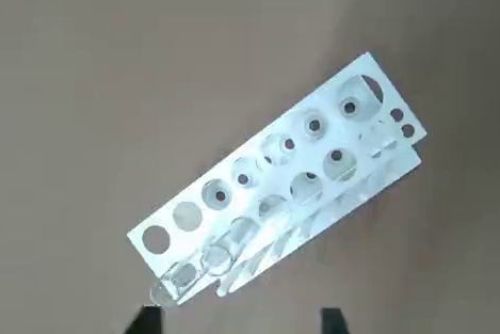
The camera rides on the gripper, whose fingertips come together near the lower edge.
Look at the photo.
How would the gripper need to translate, in its own coordinates, for its tips to touch the white rack at pixel [279, 179]?
A: right by 0.016m, down by 0.040m and forward by 0.145m
B: right by 0.016m, up by 0.040m and forward by 0.145m
B: right by 0.016m, up by 0.040m and forward by 0.145m
